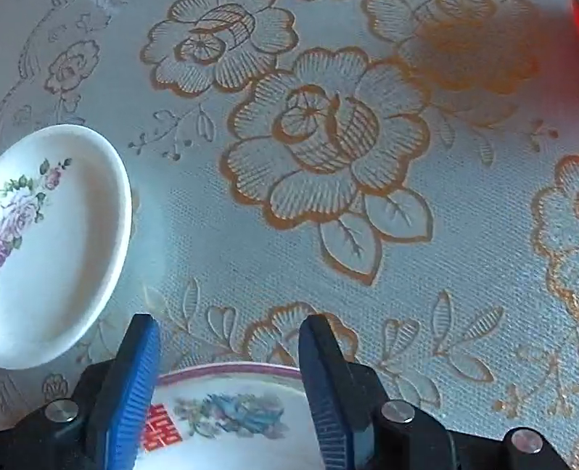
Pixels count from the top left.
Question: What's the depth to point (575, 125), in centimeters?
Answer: Close to 19.7 cm.

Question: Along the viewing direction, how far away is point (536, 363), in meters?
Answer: It's about 0.170 m away.

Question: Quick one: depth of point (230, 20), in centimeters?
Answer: Depth: 27.5 cm.

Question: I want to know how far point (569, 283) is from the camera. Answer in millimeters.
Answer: I'd say 177 mm.

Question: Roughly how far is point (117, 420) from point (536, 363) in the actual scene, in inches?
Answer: Roughly 6.7 in.

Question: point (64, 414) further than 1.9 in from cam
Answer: Yes

